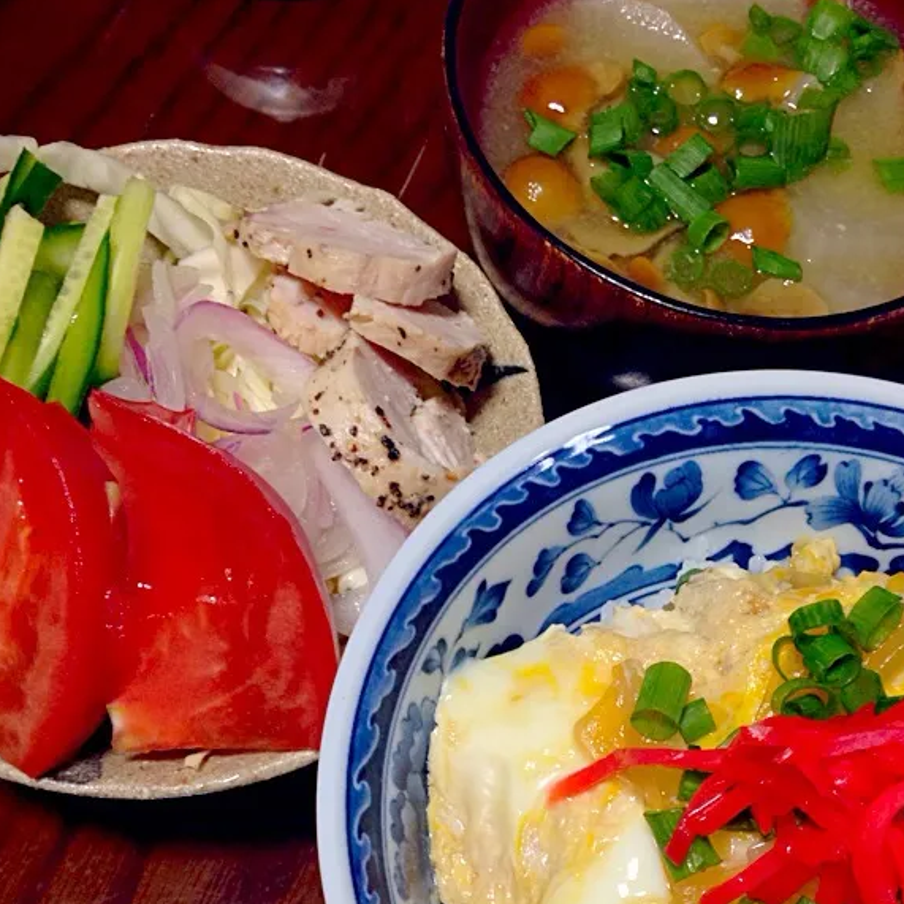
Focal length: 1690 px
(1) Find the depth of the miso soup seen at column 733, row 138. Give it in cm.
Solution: 33.3cm
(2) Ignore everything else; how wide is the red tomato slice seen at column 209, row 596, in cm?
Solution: 3.5cm
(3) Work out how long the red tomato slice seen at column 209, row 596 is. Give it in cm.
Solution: 6.3cm
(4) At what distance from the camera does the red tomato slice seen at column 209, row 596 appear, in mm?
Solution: 296mm
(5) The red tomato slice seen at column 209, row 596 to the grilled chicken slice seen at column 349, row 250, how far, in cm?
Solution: 7.2cm
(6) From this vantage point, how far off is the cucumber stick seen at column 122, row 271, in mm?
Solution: 326mm
